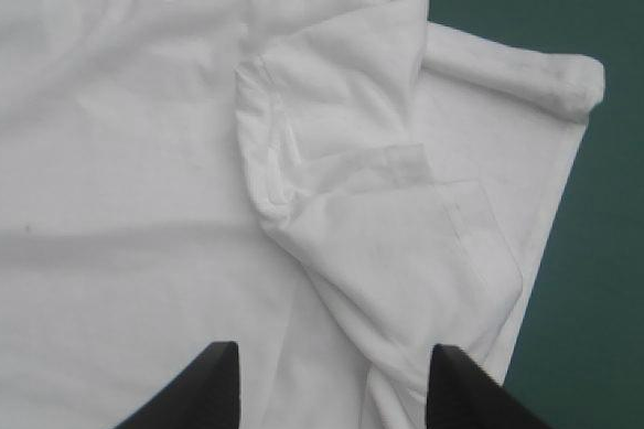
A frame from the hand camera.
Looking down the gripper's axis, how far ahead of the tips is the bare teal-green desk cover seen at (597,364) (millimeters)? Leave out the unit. 152
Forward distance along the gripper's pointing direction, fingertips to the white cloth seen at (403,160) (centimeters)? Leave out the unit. 20.5
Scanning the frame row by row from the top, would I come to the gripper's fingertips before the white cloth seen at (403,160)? no
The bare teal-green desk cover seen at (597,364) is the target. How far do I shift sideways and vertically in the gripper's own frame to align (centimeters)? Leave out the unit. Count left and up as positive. -14.4, -9.6
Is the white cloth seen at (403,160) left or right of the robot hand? right
